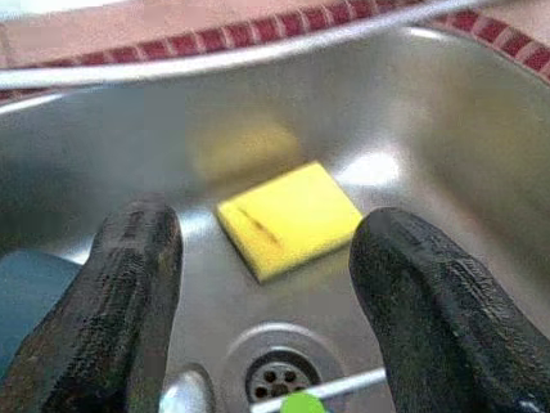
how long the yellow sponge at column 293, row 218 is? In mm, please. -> 97 millimetres
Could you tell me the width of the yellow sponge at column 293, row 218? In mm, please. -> 68 millimetres
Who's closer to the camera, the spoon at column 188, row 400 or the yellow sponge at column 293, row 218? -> the spoon
